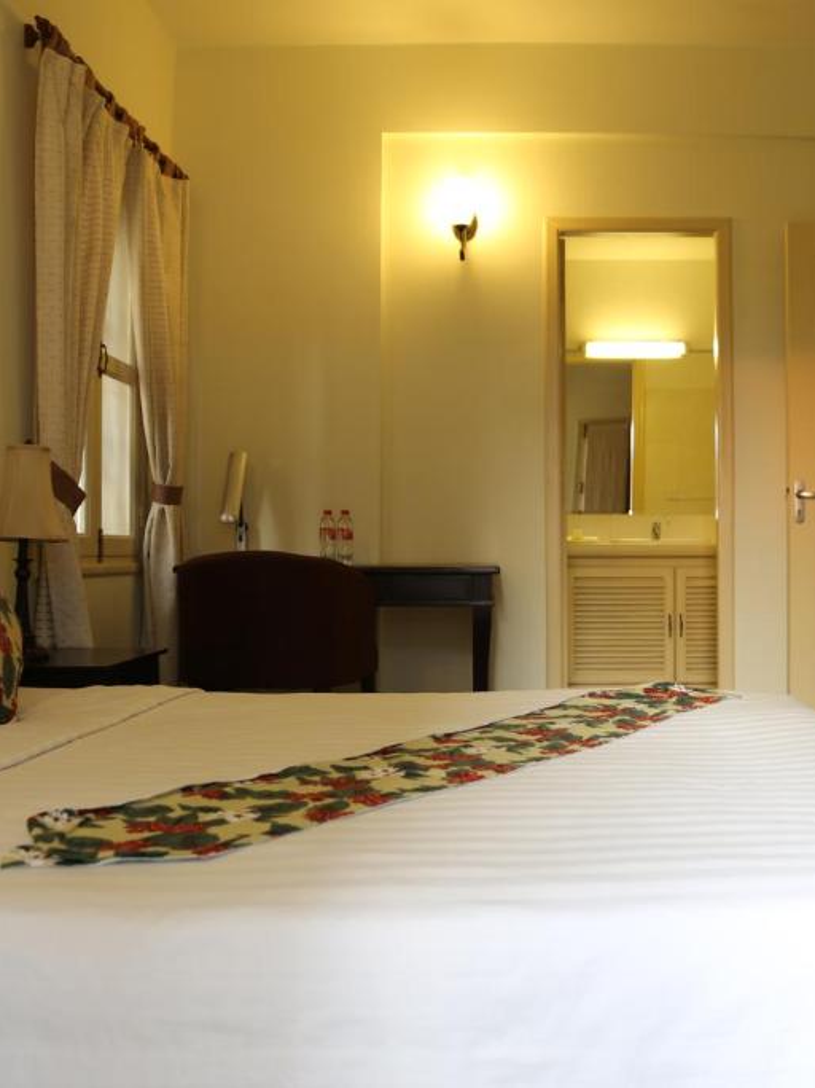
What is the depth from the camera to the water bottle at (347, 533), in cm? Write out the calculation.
Edge pixels: (346, 509), (346, 562)
Physical size across the view ≈ 22.2 cm
Apparent size = 562 − 509 = 53 px
Focal length ≈ 1020 px
Distance from the camera = focal length × physical size ÷ apparent size = 1020 × 22.2 ÷ 53 = 427.2 cm
